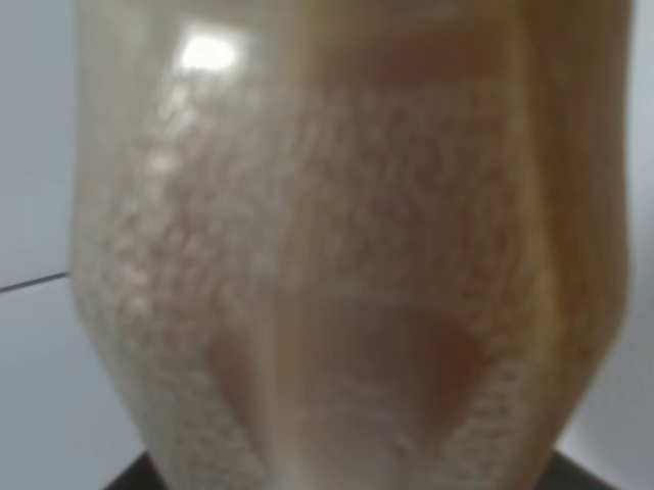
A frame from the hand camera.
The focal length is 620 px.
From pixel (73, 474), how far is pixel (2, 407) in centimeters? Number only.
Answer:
6
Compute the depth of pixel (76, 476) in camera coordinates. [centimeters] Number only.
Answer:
38
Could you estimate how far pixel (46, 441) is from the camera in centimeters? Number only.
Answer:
38
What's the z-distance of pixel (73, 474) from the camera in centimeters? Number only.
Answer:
38
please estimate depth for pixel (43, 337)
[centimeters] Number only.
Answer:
35
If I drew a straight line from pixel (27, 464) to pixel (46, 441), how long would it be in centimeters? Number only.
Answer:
2
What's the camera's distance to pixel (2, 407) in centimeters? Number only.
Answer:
36
